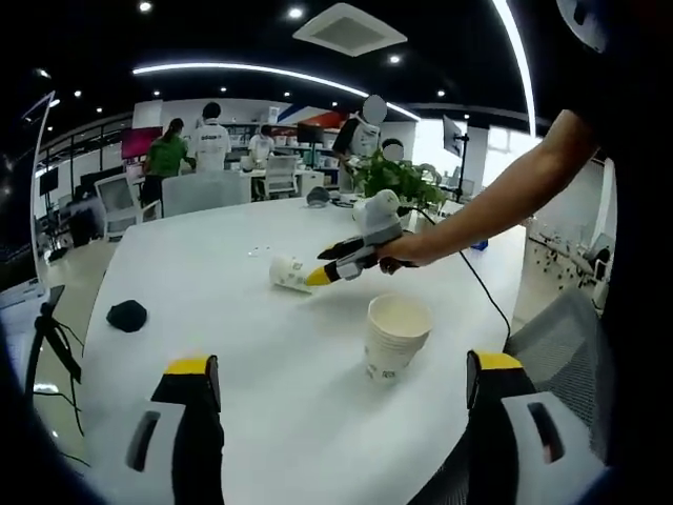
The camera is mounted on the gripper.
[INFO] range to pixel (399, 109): 15.9 feet
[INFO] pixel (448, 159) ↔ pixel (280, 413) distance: 19.7 feet
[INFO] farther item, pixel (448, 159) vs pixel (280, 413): Pixel (448, 159)
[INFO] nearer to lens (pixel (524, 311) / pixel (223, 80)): Pixel (524, 311)
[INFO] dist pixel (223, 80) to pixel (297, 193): 10.4 feet
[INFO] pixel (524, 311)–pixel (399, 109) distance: 17.7 feet
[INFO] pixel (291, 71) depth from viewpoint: 9.8 feet
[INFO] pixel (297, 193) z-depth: 10.3 feet
